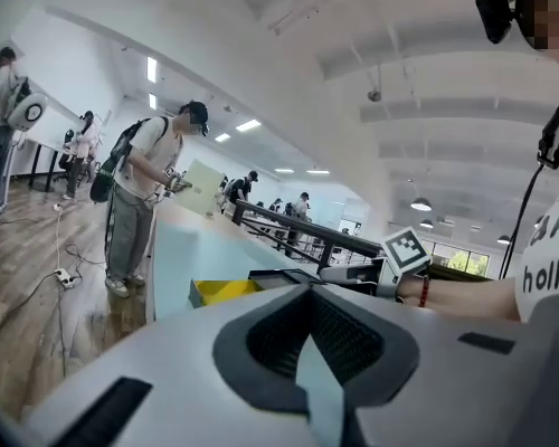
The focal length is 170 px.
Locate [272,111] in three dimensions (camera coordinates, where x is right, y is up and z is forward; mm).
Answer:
(-147, 1544, 2065)

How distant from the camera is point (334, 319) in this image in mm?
82

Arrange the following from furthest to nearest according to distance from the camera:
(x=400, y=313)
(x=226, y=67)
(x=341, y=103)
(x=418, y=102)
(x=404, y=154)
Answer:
(x=404, y=154)
(x=341, y=103)
(x=418, y=102)
(x=226, y=67)
(x=400, y=313)

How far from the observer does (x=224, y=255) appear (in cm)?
80.6

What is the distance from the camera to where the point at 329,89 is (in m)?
2.401

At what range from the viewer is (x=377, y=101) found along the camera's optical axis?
1648 millimetres

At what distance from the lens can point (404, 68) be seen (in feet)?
4.336

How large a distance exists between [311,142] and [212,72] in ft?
5.899

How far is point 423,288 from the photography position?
19.3cm

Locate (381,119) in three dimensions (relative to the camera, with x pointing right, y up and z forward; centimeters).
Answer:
(194.5, 204.8, 254.3)

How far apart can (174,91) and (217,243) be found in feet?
16.650

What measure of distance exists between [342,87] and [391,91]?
880mm

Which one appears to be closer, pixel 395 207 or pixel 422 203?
pixel 422 203

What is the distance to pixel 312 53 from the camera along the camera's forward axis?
1904 millimetres

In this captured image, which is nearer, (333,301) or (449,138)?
(333,301)

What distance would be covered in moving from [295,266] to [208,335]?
3.096 feet

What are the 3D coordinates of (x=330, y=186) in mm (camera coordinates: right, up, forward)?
(1660, 1234, 5288)

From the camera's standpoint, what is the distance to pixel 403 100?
198.2 cm

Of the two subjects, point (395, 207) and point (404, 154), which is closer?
point (404, 154)

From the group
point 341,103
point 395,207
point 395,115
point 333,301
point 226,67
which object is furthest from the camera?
point 395,207

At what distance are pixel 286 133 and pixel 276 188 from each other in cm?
371.0

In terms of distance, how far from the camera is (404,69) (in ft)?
4.349

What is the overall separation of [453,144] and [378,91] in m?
2.425
